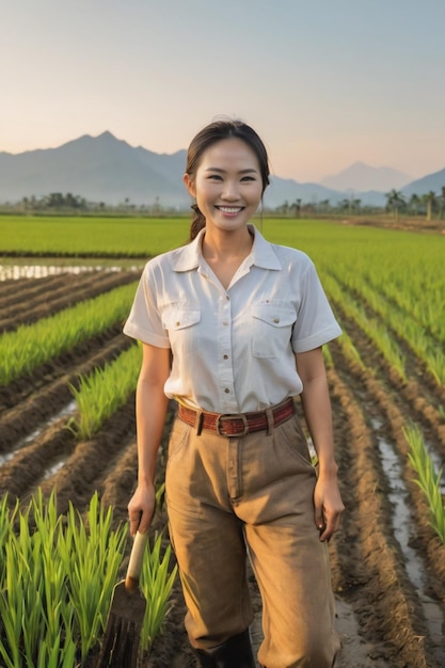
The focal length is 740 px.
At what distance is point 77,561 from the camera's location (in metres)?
2.28

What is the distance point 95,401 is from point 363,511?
6.21 ft

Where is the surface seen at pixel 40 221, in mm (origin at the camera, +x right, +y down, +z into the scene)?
(-9118, -5625, 36906)

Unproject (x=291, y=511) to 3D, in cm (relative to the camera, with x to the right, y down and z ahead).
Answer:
(16, 40, 167)

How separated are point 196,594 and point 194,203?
98cm

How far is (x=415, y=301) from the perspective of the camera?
29.3ft

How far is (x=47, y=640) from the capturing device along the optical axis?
6.11 feet

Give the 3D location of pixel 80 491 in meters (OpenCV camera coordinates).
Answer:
(-0.72, 0.80, 3.74)

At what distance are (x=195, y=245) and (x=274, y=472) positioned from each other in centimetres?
56

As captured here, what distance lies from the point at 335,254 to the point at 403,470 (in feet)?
43.5

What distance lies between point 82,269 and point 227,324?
49.8ft

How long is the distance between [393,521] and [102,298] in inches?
280

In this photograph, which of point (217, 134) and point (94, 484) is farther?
point (94, 484)

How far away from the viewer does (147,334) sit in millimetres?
1817

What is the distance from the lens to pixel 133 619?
181 centimetres

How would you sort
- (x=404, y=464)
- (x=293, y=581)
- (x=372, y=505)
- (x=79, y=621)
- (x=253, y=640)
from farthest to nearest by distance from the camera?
(x=404, y=464)
(x=372, y=505)
(x=253, y=640)
(x=79, y=621)
(x=293, y=581)

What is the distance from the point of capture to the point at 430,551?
3.11m

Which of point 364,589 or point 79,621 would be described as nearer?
point 79,621

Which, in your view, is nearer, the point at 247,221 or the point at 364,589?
the point at 247,221

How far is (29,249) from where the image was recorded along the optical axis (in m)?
19.4

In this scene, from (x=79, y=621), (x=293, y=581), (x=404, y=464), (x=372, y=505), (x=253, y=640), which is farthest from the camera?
(x=404, y=464)

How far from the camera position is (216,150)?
1.68 metres

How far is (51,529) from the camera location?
89.4 inches
